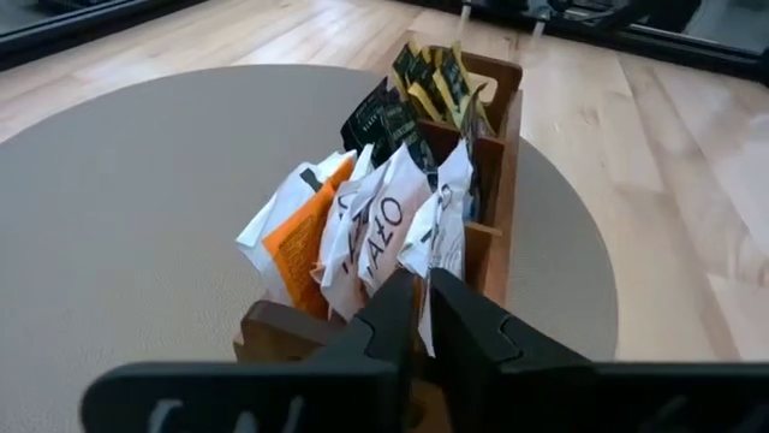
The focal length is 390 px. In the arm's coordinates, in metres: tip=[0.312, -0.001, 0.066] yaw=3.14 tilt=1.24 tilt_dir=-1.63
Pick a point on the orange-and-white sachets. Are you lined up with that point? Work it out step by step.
Orange-and-white sachets: at (359, 229)
Going straight down, the gripper lands at: (386, 404)
Error right in the picture ≈ -0.020 m
Error up in the picture ≈ 0.019 m
Picture right, in the arm's axes = (cos(yaw), sin(yaw)) = (cos(3.14), sin(3.14)) = (-1.000, 0.002)
Picture up, in the arm's axes = (-sin(yaw), cos(yaw)) = (-0.002, -1.000)
Move = error right × picture right + error up × picture up = -0.020 × (-1.000, 0.002) + 0.019 × (-0.002, -1.000) = (0.020, -0.019) m
Goal = tip + move = (0.312, -0.001) + (0.020, -0.019) = (0.332, -0.020) m
Length of the move = √(0.020² + (-0.019)²) = 0.028 m
Lined up (within 0.02 m)? 0.028 ≥ 0.02, so no
